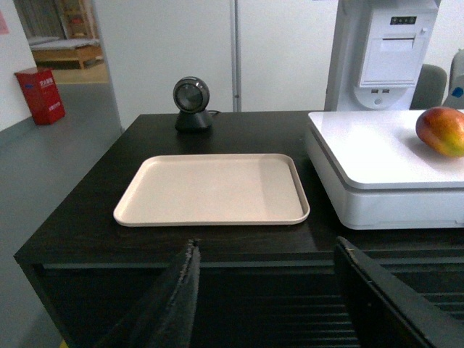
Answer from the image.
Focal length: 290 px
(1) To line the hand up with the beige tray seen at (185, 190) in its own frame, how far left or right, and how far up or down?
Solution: left by 10.1cm; down by 20.7cm
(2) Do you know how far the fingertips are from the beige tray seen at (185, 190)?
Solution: roughly 42.9cm
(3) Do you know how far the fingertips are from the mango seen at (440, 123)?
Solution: roughly 42.1cm
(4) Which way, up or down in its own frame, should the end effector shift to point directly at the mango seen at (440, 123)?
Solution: down
